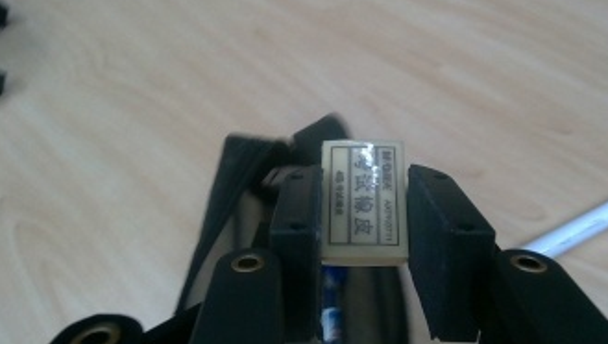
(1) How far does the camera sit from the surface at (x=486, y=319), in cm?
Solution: 7.1 cm
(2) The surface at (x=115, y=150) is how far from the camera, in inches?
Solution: 11.6 in
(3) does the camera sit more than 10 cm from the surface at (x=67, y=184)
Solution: yes
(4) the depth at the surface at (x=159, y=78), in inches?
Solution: 12.9 in
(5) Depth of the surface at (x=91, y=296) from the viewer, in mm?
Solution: 240 mm
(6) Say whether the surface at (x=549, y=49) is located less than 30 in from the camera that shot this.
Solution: yes
